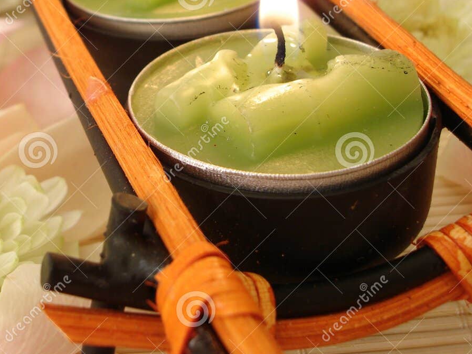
**Question:** What does the silver candle rim near (x=284, y=178) measure lengthwise, in millimetres?
**Answer:** 36 millimetres

**Question:** Q: distance between the green candle near (x=280, y=103) and the silver candle rim near (x=284, y=178), in millimetres?
**Answer:** 10 millimetres

**Question:** What's the range from the camera to the green candle near (x=280, y=103), in millimetres?
**Answer:** 158 millimetres

**Question:** length the green candle near (x=280, y=103) please
Answer in millimetres.
**Answer:** 38 millimetres

